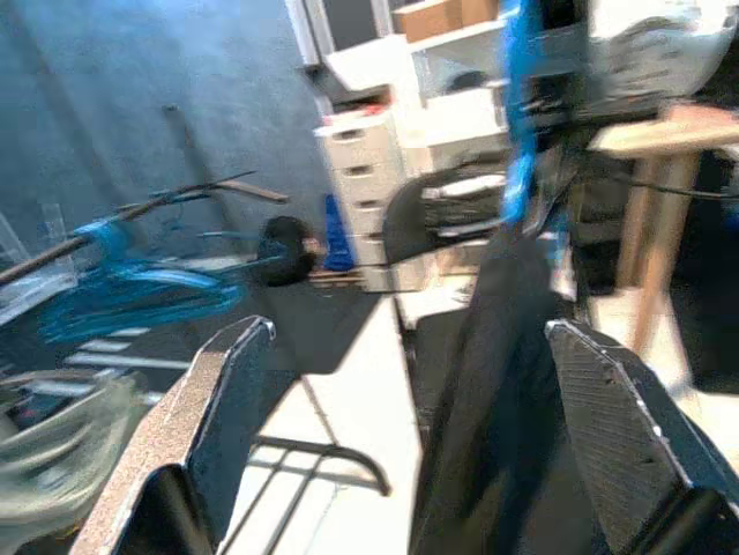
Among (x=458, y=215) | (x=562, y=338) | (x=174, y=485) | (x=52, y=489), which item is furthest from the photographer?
(x=458, y=215)

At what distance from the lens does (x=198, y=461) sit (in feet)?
0.22

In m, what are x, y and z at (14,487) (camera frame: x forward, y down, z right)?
(0.568, 0.263, -0.441)

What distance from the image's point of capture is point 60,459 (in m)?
0.58

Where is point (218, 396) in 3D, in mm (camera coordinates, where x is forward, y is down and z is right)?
(76, 20, -25)

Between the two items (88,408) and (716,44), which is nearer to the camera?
(716,44)

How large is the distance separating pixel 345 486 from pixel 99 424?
59.2 centimetres

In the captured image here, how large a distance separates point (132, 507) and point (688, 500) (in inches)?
2.98

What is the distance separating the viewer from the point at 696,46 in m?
0.24

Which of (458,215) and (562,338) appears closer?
(562,338)

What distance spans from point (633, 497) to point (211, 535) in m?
0.07

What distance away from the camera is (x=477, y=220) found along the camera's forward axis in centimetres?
91.6

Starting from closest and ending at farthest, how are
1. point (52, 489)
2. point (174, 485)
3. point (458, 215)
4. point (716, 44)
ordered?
point (174, 485) < point (716, 44) < point (52, 489) < point (458, 215)

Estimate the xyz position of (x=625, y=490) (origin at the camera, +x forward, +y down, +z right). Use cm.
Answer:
(7.8, 3.7, 4.3)

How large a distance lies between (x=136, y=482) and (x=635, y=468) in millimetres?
77

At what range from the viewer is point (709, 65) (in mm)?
245

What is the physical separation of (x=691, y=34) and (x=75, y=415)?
705 millimetres

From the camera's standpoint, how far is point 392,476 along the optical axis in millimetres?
1018

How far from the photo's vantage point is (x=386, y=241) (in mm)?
1006

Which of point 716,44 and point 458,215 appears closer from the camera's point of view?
point 716,44

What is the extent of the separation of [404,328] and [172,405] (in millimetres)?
928

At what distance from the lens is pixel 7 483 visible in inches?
22.29

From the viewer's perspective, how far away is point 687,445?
0.220 ft
